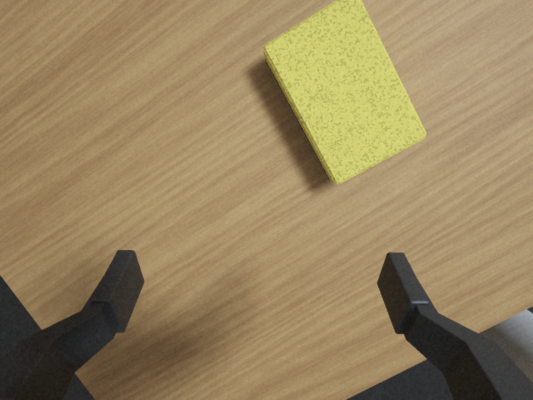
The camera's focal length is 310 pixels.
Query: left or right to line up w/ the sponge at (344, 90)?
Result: Hmm, right.
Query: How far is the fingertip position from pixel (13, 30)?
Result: The fingertips are 29.3 centimeters from pixel (13, 30).
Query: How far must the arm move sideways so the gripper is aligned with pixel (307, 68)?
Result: 3.2 centimeters right, approximately.
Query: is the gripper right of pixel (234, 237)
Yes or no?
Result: Yes
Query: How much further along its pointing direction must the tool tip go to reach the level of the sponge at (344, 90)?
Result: 13.4 centimeters from the fingertips.
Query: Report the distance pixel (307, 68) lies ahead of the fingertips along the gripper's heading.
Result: Looks like 14.2 centimeters.
